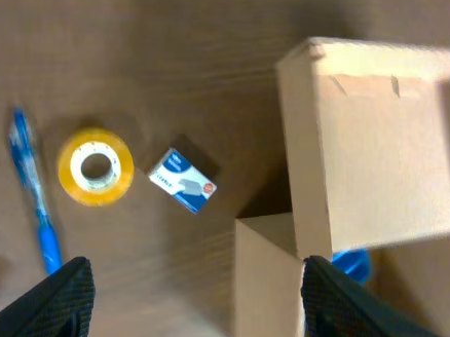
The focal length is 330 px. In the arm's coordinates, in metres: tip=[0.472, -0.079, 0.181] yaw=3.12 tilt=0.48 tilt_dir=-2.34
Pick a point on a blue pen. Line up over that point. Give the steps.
Blue pen: at (20, 133)
Spot straight below the gripper: (125, 175)
Error right in the picture ≈ -0.074 m
Error up in the picture ≈ 0.032 m
Picture right, in the arm's axes = (cos(yaw), sin(yaw)) = (cos(3.12), sin(3.12)) = (-1.000, 0.022)
Picture up, in the arm's axes = (-sin(yaw), cos(yaw)) = (-0.022, -1.000)
Move = error right × picture right + error up × picture up = -0.074 × (-1.000, 0.022) + 0.032 × (-0.022, -1.000) = (0.073, -0.034) m
Target = tip + move = (0.472, -0.079) + (0.073, -0.034) = (0.545, -0.113) m
Distance to move = √(0.073² + (-0.034)²) = 0.081 m
Lined up to begin with (within 0.02 m)? 0.081 ≥ 0.02, so no
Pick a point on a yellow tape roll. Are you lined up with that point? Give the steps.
Yellow tape roll: at (95, 191)
Spot straight below the gripper: (125, 175)
Error right in the picture ≈ -0.023 m
Error up in the picture ≈ -0.011 m
Picture right, in the arm's axes = (cos(yaw), sin(yaw)) = (cos(3.12), sin(3.12)) = (-1.000, 0.022)
Picture up, in the arm's axes = (-sin(yaw), cos(yaw)) = (-0.022, -1.000)
Move = error right × picture right + error up × picture up = -0.023 × (-1.000, 0.022) + (-0.011) × (-0.022, -1.000) = (0.023, 0.010) m
Target = tip + move = (0.472, -0.079) + (0.023, 0.010) = (0.495, -0.069) m
Distance to move = √(0.023² + 0.010²) = 0.025 m
Lined up (within 0.02 m)? 0.025 ≥ 0.02, so no
